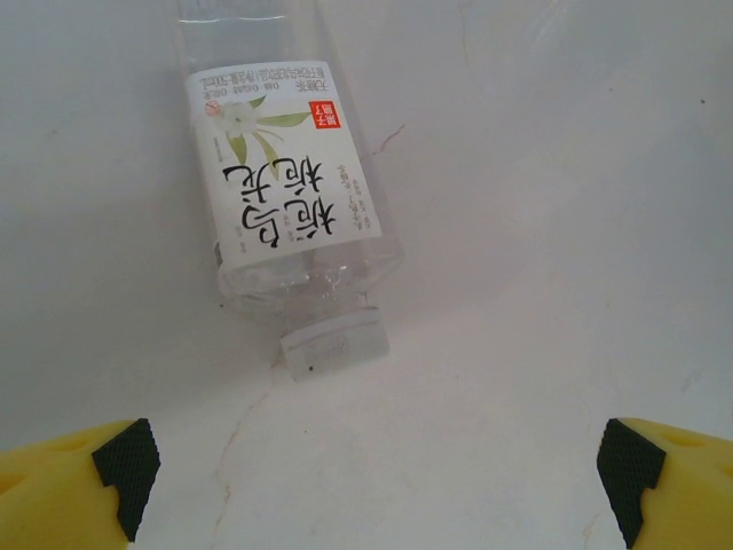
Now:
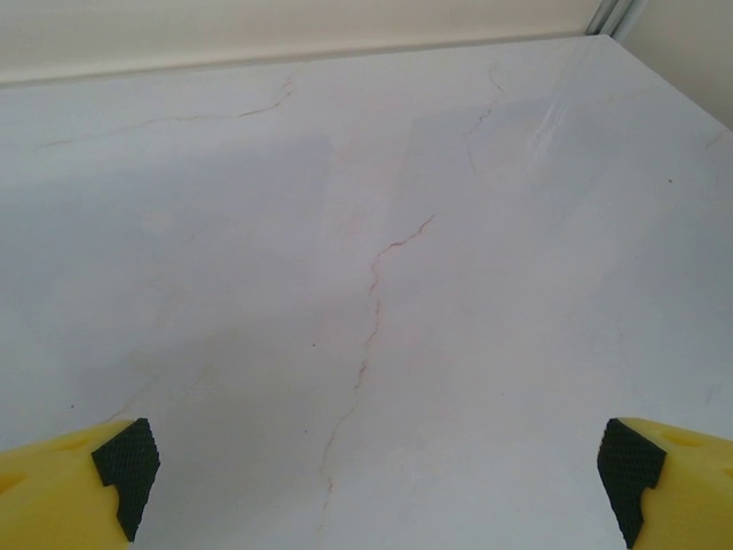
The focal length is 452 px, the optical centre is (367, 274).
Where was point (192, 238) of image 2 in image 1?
[53, 136]
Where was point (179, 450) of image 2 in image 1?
hidden
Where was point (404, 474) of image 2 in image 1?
[323, 481]
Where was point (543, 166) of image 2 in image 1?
[555, 67]
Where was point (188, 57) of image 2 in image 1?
out of view
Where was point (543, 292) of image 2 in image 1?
[526, 245]
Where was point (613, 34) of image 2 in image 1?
out of view
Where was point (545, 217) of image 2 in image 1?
[546, 140]
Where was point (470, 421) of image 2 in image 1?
[412, 412]
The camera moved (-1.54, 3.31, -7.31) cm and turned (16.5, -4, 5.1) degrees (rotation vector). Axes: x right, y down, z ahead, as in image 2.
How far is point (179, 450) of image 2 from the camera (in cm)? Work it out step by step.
Same point in image 1: hidden, so can't triangulate
Estimated depth ≈ 21.3 cm
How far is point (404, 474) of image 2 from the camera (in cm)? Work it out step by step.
Same point in image 1: (323, 481)
Lens distortion: small
Without the rotation = (323, 481) rotated by (-16.5, 4, -5.1) degrees = (378, 670)
Disparity in y = 670 - 474 = 196 px
Pixels from centre = 670 - 274 = 396 px
Depth = (focal length · move down - pixels from centre · move ahead) / disparity = (452 · 3.31 - 396 · (-7.31)) / 196 = (1496.12 - (-2894.76)) / 196 = 4390.88 / 196 = 22.4 cm
